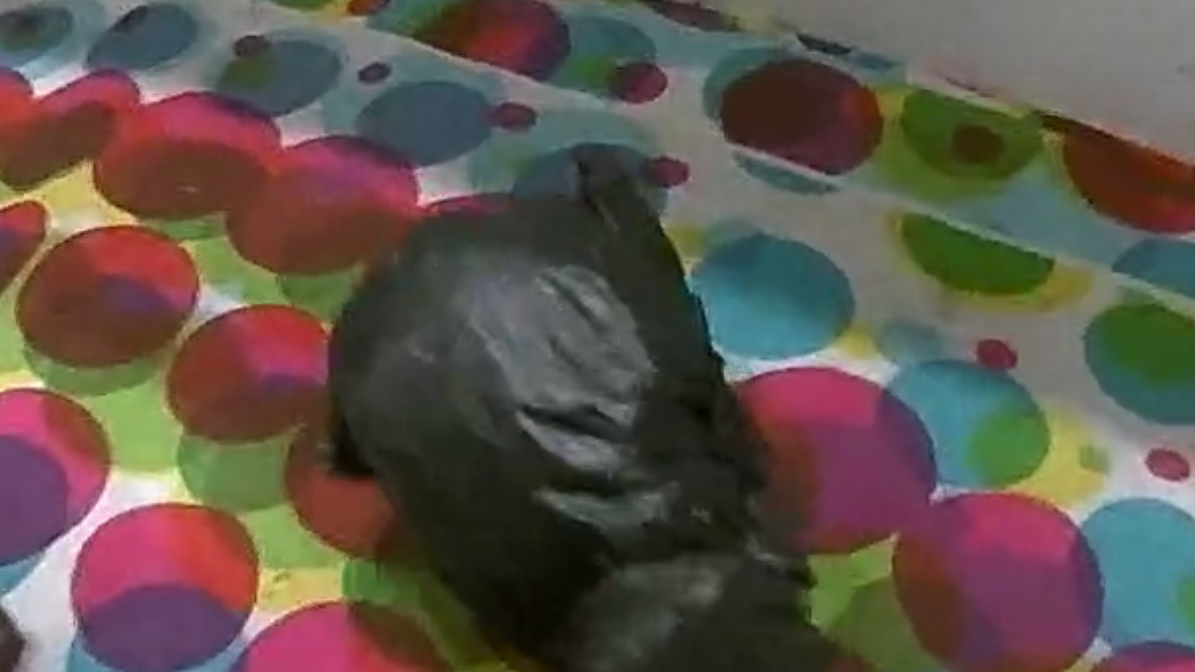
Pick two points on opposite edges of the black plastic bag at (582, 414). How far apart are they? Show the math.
True span ~ 3.6 cm
Opposite edges: (393, 502), (715, 353)
Apparent span = sqrt((715 - 393)**2 + (502 - 353)**2) = 355 px
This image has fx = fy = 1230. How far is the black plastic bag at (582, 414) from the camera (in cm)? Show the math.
Distance = focal length * true span / apparent span = 1230 * 3.6 / 355 = 12.5 cm
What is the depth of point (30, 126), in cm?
20.1
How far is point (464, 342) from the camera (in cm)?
12.0
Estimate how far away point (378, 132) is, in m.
0.20
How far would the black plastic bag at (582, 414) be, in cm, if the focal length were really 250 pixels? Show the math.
Distance = focal length * true span / apparent span = 250 * 3.6 / 355 = 2.5 cm
